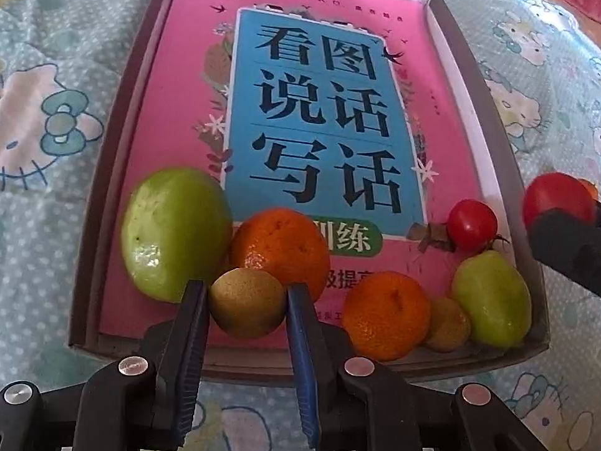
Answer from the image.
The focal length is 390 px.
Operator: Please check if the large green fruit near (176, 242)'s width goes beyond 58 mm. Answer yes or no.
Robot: no
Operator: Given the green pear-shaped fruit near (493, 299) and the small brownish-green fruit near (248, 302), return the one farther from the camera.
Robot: green pear-shaped fruit
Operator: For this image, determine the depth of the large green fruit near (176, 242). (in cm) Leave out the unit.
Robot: 13.0
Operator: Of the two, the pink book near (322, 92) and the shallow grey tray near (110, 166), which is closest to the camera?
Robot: shallow grey tray
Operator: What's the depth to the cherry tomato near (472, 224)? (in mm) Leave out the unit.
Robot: 180
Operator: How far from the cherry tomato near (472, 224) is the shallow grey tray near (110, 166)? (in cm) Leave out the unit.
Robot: 18.2
